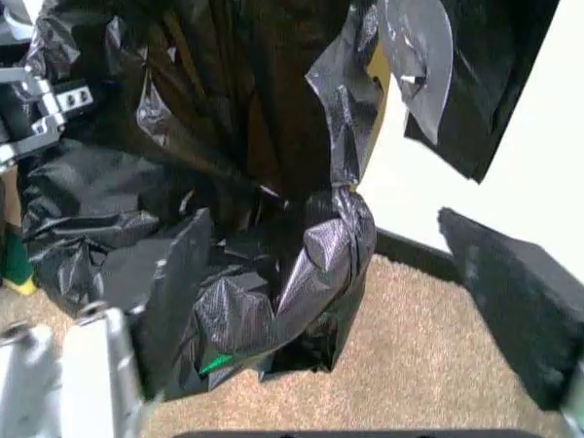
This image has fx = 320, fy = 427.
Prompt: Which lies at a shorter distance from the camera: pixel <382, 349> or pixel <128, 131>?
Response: Pixel <128, 131>

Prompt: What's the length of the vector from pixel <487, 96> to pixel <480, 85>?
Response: 1.5 cm

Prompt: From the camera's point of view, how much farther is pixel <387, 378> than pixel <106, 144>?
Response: 26.4 cm

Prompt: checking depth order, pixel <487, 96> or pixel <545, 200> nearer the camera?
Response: Pixel <487, 96>

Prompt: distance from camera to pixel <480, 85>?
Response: 36.9 cm

